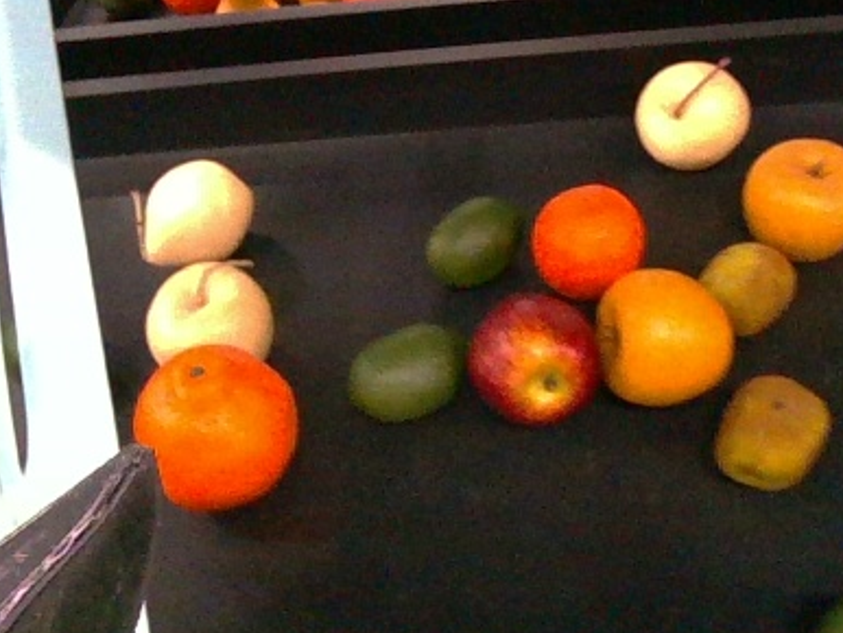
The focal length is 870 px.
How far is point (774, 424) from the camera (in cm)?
49.7
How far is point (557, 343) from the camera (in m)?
0.537
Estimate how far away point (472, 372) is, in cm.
56.1
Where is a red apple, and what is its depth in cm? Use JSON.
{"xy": [533, 356], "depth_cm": 53.3}
